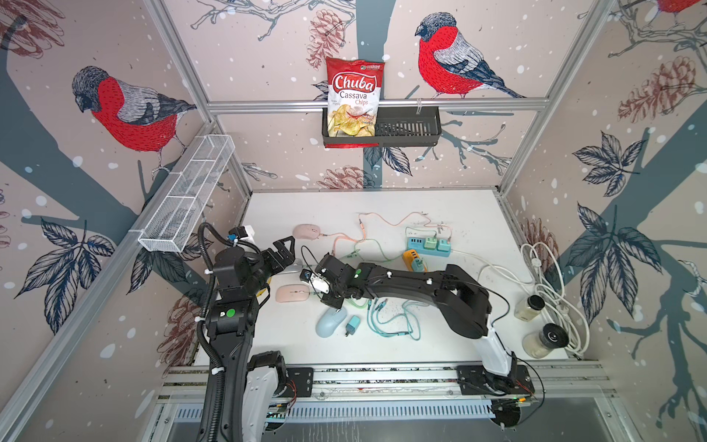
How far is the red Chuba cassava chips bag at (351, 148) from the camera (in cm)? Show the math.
Endpoints: (325, 147), (377, 148)
True size ≈ 18.0 cm
Size in pixels = √((377 − 325)² + (148 − 147)²) = 52 px
Focal length ≈ 270 px
Distance = focal length × true size ÷ size in pixels = 270 × 18.0 ÷ 52 = 93.5 cm
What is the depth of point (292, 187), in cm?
124.4
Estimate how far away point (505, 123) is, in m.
1.034
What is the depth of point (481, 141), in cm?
109.2
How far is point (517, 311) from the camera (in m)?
0.860
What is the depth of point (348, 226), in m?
1.101
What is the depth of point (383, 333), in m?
0.824
